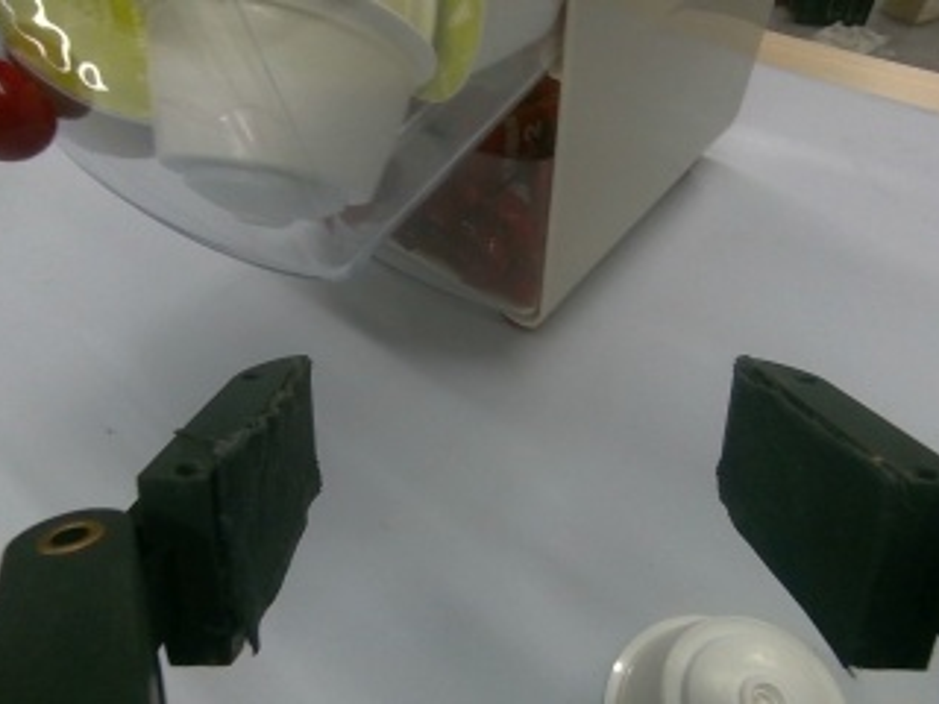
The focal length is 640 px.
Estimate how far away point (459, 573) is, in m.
0.178
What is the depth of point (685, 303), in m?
0.241
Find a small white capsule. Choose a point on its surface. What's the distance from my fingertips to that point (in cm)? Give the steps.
Where the fingertips would meet: at (510, 389), depth ≈ 11.2 cm
Small white capsule: at (726, 664), depth ≈ 12.9 cm
Forward = object depth - fingertip depth = 12.9 - 11.2 = 1.7 cm
Right of the fingertips ≈ 4.6 cm
Down from the fingertips ≈ 5.7 cm
Total distance = √(forward² + right² + down²) = √(1.7² + 4.6² + 5.7²) = 7.5 cm
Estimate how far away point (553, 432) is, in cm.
20.6
